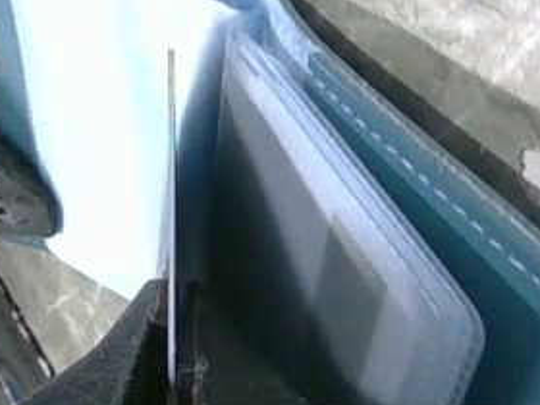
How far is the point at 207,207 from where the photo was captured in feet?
0.48

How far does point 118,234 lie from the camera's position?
0.19 meters

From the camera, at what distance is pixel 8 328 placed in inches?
14.83

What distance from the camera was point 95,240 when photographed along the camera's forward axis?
0.20 metres

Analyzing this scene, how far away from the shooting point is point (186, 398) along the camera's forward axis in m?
0.09

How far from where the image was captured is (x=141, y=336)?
0.361 ft

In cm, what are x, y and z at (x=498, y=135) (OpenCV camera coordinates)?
(2.7, -0.8, 10.2)

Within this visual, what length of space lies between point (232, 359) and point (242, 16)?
54mm

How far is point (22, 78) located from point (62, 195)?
0.103 feet

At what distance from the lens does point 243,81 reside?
0.422 ft

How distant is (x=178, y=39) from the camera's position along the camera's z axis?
13.8 centimetres

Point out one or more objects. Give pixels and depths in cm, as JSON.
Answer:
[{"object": "grey-windowed sleeve", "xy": [338, 243], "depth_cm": 11.8}, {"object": "card holder", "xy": [492, 243], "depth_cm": 10.3}]

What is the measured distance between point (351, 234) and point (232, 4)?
41mm

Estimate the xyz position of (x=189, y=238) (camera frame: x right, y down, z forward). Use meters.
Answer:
(-0.014, 0.006, 0.146)

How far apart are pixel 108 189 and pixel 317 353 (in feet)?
0.25

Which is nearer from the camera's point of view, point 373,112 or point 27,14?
point 373,112

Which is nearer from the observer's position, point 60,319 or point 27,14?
point 27,14

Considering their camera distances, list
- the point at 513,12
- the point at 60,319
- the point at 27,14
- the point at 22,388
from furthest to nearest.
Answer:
the point at 22,388, the point at 60,319, the point at 27,14, the point at 513,12
